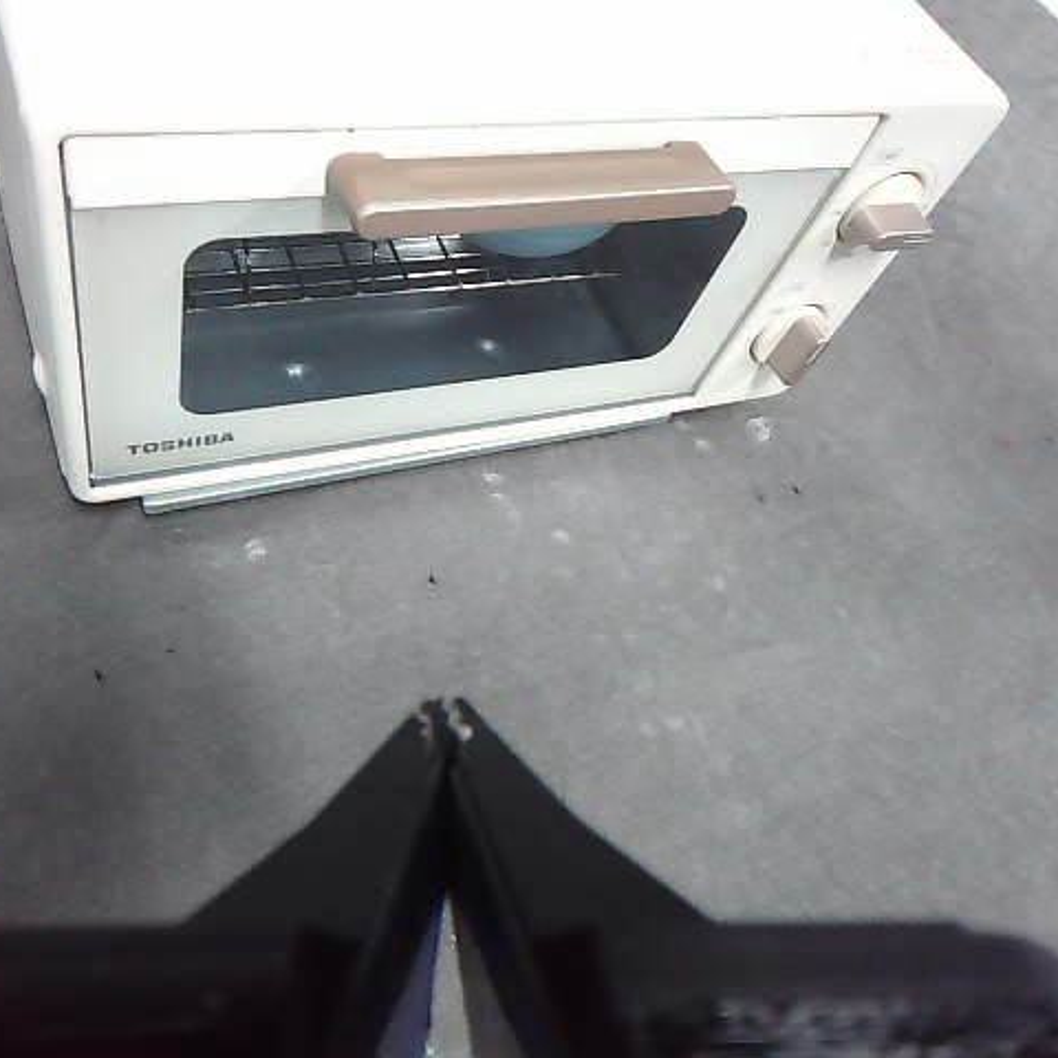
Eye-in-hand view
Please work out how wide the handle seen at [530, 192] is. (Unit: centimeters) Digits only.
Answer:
2.4
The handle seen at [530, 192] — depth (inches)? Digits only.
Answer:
12.1
